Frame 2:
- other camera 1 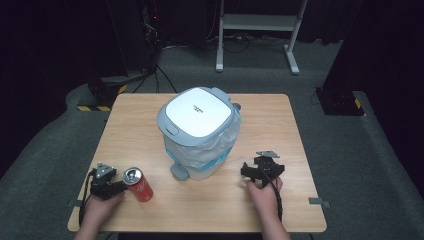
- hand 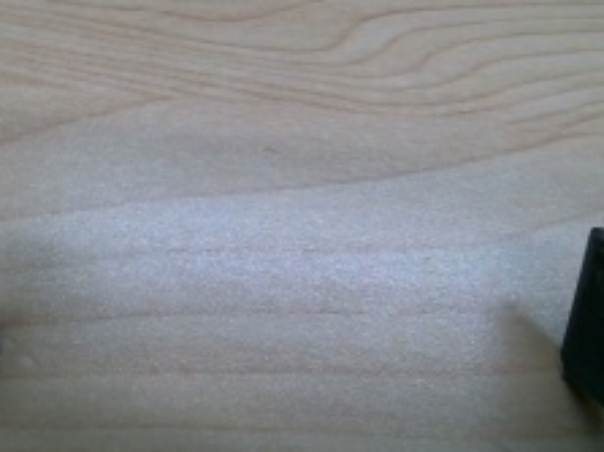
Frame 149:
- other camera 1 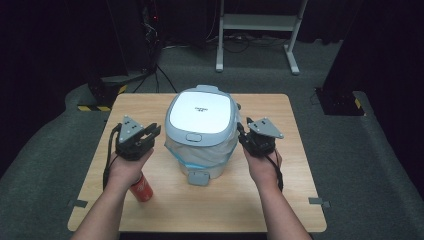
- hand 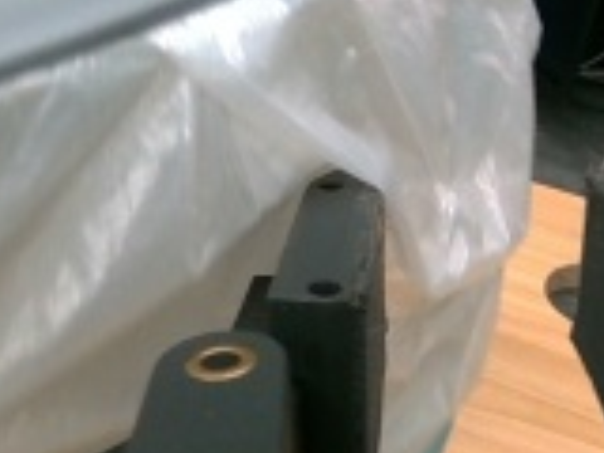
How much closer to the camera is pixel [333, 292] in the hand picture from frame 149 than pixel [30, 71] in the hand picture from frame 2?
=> 41 mm
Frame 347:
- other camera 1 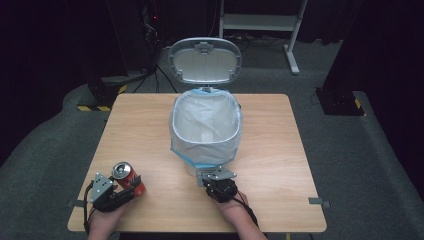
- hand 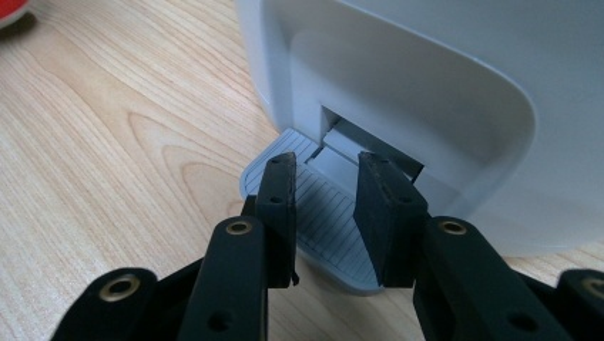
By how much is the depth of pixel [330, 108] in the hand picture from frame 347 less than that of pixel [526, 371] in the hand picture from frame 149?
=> 269 mm
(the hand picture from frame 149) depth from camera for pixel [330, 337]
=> ~74 mm
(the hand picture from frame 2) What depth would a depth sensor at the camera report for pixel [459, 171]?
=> ~118 mm
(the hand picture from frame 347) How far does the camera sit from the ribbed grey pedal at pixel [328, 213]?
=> ~97 mm
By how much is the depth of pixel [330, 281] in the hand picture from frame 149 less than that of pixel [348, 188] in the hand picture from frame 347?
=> 24 mm
